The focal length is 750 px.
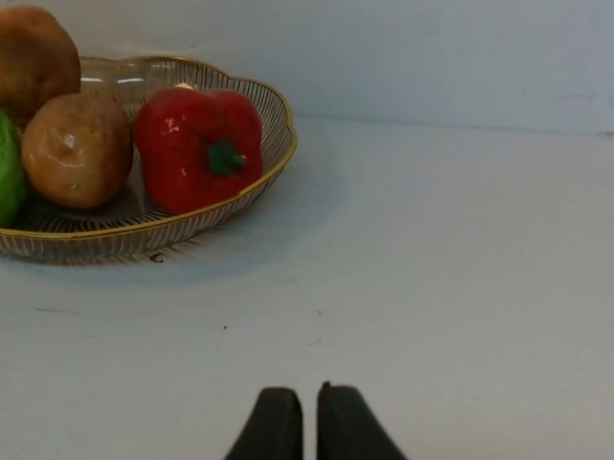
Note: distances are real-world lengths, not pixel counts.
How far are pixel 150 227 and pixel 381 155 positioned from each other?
0.657ft

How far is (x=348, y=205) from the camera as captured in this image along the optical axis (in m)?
0.471

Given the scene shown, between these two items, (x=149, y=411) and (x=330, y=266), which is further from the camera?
(x=330, y=266)

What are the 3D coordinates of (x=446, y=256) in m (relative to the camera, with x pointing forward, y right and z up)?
(0.428, 0.079, -0.015)

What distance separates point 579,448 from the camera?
1.028 feet

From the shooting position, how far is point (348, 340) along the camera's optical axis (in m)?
0.364

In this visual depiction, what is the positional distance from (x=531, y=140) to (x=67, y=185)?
1.094ft

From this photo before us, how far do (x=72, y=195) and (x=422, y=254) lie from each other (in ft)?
0.659

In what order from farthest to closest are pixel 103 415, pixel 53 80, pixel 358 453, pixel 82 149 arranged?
1. pixel 53 80
2. pixel 82 149
3. pixel 103 415
4. pixel 358 453

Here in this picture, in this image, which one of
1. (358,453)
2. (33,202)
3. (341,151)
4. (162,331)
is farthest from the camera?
(341,151)

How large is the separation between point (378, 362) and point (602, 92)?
30.8 centimetres

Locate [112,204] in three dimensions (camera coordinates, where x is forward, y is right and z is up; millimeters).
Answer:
(453, -118, 16)

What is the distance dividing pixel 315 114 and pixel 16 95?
221mm

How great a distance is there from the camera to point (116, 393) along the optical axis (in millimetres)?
329

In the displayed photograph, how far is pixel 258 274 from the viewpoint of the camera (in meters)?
0.407

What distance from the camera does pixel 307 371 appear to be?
34.5 cm

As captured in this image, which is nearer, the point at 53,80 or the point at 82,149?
the point at 82,149

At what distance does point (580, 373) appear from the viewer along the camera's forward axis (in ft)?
1.151

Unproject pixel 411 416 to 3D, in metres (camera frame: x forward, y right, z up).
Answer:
(0.324, 0.045, -0.081)

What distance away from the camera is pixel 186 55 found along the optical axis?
571 mm

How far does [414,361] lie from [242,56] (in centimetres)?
30.4

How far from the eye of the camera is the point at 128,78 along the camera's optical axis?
554mm

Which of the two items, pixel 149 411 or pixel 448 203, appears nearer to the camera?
pixel 149 411
